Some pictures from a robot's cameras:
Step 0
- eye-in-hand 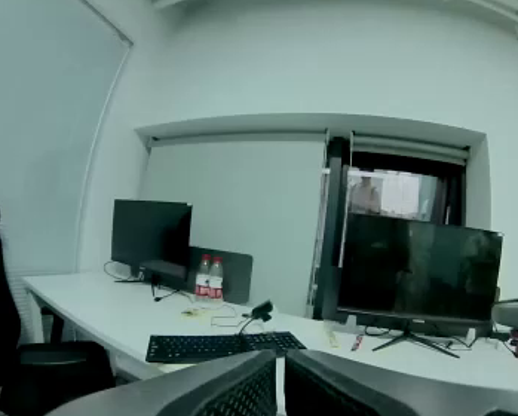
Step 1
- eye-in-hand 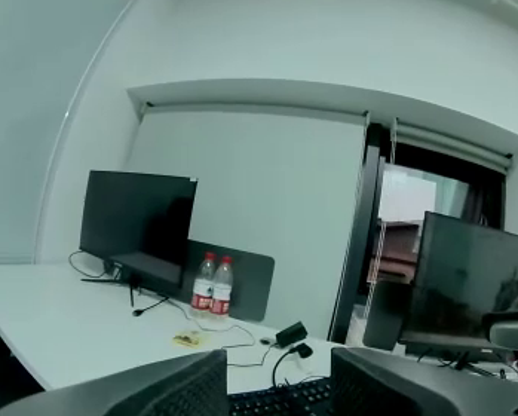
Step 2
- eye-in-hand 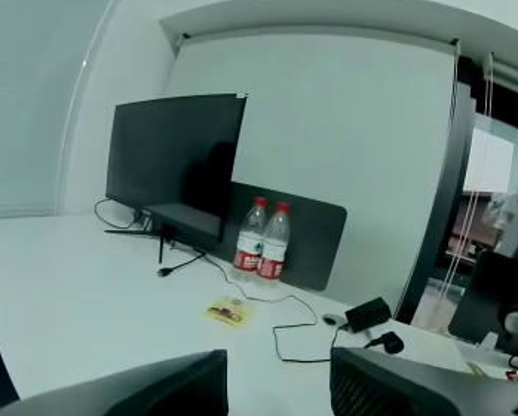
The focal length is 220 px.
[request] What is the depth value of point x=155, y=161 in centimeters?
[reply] 64.1
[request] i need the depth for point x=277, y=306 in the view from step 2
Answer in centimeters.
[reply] 45.6
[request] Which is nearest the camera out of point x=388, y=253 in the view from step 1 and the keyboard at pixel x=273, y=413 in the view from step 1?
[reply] keyboard at pixel x=273, y=413 in the view from step 1
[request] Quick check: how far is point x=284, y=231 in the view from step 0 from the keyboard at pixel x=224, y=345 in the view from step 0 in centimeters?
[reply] 73.9
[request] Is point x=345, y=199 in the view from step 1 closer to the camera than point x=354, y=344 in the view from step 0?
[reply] No.
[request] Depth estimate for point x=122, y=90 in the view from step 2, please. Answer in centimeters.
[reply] 89.9
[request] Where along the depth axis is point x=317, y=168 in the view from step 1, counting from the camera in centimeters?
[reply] 97.3
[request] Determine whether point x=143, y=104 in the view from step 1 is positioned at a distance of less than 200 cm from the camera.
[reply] Yes.
